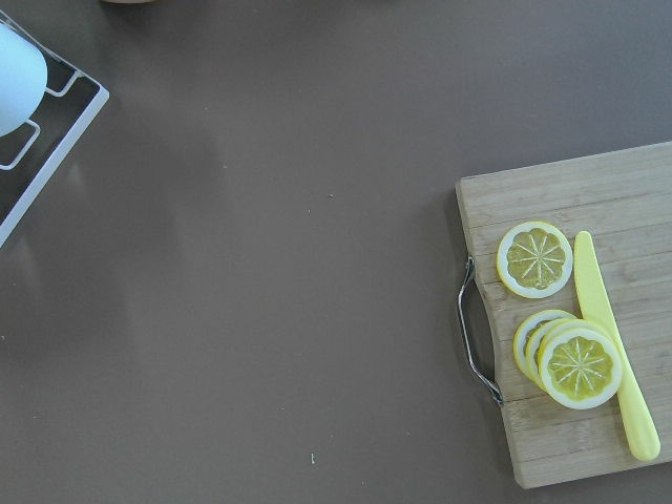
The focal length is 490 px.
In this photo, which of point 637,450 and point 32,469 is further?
point 32,469

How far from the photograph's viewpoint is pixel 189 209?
1.298ft

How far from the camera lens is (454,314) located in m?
0.384

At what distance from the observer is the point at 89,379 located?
381mm

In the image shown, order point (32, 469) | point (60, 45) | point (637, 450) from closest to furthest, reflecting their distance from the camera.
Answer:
point (637, 450) → point (32, 469) → point (60, 45)

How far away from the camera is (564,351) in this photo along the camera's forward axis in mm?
348

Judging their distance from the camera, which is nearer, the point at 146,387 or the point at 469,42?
the point at 146,387

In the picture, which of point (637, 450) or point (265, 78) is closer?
point (637, 450)

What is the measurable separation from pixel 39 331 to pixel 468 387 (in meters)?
0.340

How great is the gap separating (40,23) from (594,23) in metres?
0.471

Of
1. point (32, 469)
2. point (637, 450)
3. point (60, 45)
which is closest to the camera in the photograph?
point (637, 450)

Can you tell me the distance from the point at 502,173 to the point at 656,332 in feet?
0.542

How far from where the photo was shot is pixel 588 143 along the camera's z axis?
39.9 centimetres

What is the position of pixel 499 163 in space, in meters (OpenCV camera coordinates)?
(0.133, -0.075, 0.398)

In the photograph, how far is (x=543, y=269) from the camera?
36.8cm

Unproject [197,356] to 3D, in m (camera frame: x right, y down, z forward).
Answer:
(-0.108, 0.080, 0.382)

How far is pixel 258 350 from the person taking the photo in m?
0.383

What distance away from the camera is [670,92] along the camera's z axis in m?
0.404

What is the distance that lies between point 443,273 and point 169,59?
0.289 meters

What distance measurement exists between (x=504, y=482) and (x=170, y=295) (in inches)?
11.61

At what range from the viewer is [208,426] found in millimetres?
376

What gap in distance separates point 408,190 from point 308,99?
11.3 cm

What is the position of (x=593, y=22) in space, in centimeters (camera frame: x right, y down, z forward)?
(21.7, -19.6, 41.1)
